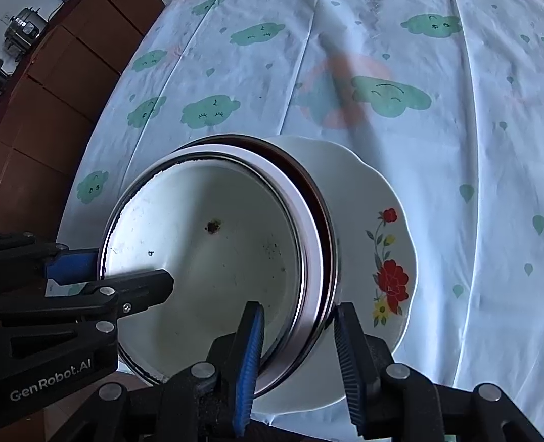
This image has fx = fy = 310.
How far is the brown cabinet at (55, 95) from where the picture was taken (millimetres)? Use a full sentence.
From the lens, the brown cabinet at (55, 95) is about 1437 mm away.
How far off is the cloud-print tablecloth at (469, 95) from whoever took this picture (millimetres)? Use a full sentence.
The cloud-print tablecloth at (469, 95) appears at a camera distance of 209 mm.
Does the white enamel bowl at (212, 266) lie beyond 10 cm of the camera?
Yes.
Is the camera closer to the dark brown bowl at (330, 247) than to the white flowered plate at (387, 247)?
Yes.
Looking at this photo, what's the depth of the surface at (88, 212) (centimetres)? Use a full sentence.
The camera is separated from the surface at (88, 212) by 34.2 cm.
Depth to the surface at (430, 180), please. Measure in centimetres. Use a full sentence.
From the viewpoint of this photo, the surface at (430, 180) is 20.2 cm away.
